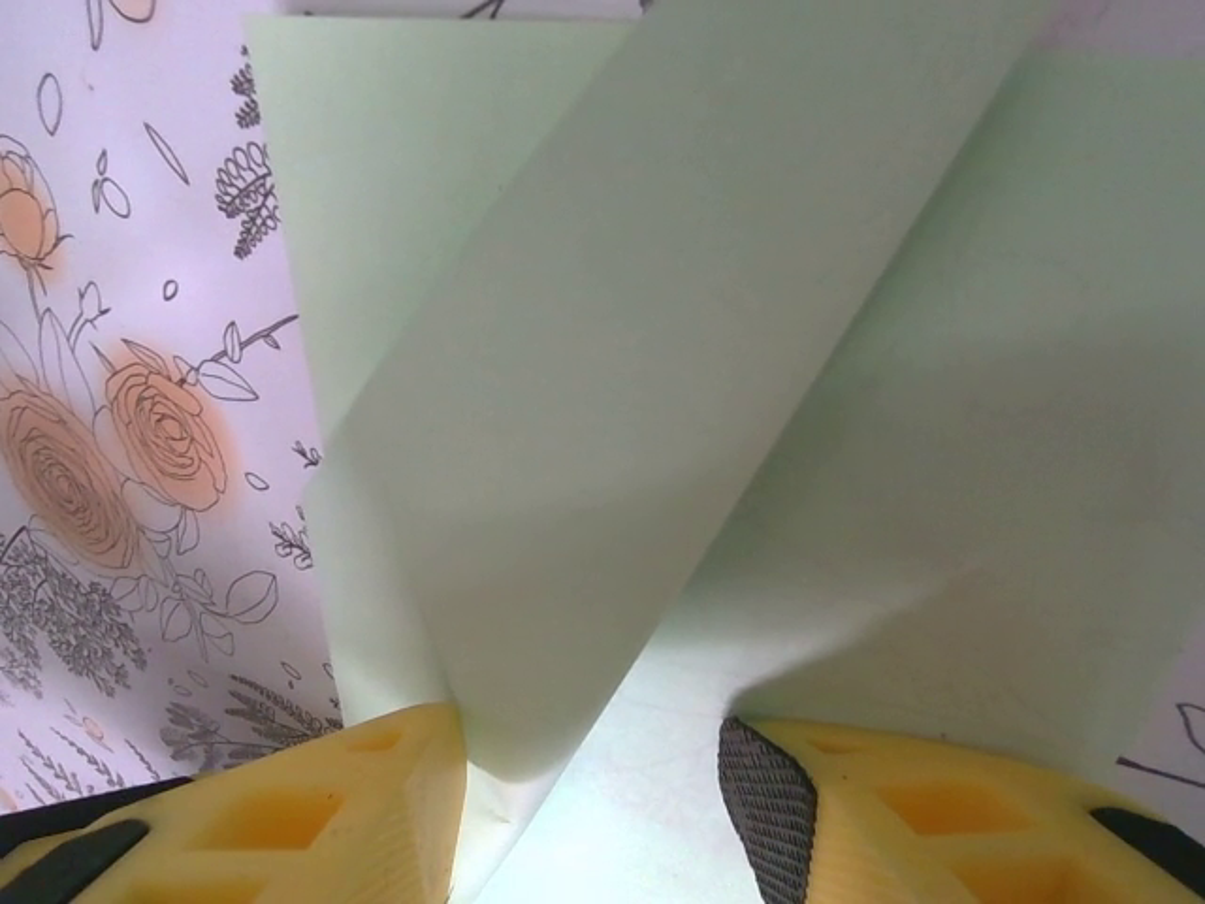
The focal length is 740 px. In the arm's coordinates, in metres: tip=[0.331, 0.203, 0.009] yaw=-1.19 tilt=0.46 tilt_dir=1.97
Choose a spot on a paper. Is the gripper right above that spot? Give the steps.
Paper: pixel (955, 556)
Going straight down, the gripper lands at: (630, 710)
Gap right in the picture ≈ 0.033 m
Gap up in the picture ≈ 0.034 m
Picture right, in the arm's axes = (cos(yaw), sin(yaw)) = (cos(-1.19), sin(-1.19)) = (0.372, -0.928)
Picture up, in the arm's axes = (-sin(yaw), cos(yaw)) = (0.928, 0.372)
Move = gap right × picture right + gap up × picture up = 0.033 × (0.372, -0.928) + 0.034 × (0.928, 0.372) = (0.044, -0.018) m
Target = tip + move = (0.331, 0.203) + (0.044, -0.018) = (0.375, 0.185) m
Distance to move = √(0.044² + (-0.018)²) = 0.048 m
Lined up (within 0.02 m)? 0.048 ≥ 0.02, so no
